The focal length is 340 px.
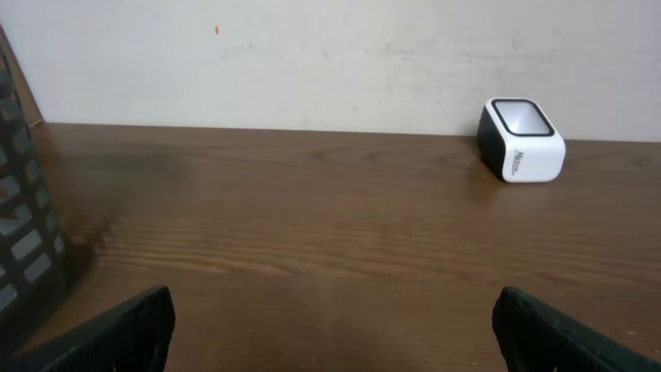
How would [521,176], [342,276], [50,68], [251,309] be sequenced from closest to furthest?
[251,309]
[342,276]
[521,176]
[50,68]

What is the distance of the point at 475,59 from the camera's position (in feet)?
1.754

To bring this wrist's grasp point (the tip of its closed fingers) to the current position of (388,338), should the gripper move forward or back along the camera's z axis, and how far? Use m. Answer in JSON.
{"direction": "forward", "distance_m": 0.172}

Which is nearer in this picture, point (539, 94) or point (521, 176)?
point (521, 176)

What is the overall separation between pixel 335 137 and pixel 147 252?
345 mm

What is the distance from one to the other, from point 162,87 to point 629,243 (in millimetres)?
681

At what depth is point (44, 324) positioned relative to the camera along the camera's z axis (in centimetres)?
26.7

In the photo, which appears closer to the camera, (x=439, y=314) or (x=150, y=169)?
(x=439, y=314)

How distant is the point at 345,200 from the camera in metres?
0.427

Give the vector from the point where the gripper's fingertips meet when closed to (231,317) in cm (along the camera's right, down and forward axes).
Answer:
(-8.3, 7.6, 18.4)

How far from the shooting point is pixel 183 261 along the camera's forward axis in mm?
330

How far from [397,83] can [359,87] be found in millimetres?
62

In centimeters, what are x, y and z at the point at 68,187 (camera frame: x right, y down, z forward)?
(-34.5, 0.1, 43.4)

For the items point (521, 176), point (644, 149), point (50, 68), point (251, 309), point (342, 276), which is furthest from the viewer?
point (644, 149)

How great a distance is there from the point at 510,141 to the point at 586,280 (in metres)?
0.193

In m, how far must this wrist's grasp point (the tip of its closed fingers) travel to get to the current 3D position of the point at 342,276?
0.232

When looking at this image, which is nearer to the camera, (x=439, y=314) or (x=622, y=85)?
(x=439, y=314)

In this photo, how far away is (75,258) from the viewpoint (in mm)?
329

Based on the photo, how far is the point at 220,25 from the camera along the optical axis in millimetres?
501

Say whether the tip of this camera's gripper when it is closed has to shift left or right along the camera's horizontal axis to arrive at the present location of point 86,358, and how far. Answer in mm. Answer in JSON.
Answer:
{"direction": "left", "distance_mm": 46}

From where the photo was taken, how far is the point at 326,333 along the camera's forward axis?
0.886ft

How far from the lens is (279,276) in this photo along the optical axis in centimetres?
31.9

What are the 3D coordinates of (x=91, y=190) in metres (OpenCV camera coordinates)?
(-0.311, 0.005, 0.429)

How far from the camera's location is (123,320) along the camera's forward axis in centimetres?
7.4

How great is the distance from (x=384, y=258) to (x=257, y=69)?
1.211 feet

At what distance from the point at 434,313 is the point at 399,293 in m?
0.034

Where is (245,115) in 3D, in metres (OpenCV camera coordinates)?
(-0.150, -0.123, 0.578)
